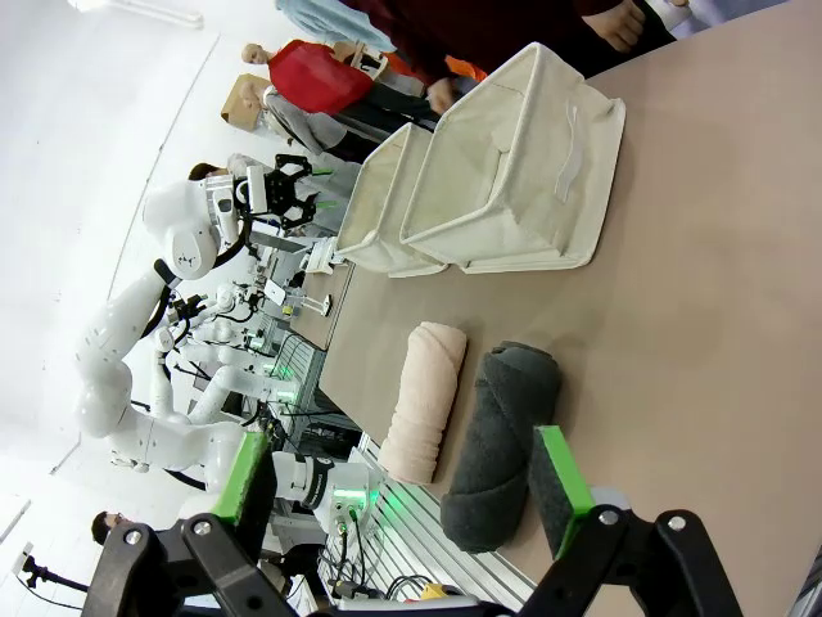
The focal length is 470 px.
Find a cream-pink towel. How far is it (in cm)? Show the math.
Location: (424, 402)
Endpoints: (403, 481), (442, 325)
Size in the image = √((442 - 403)² + (481 - 325)²) = 161 px
True size ≈ 21.2 cm
Depth = focal length · true size / size in the image = 470 · 21.2 / 161 = 61.9 cm
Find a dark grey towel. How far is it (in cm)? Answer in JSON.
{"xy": [505, 444], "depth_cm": 41.5}
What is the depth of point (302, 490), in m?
1.03
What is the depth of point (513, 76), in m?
0.51
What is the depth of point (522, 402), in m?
0.42
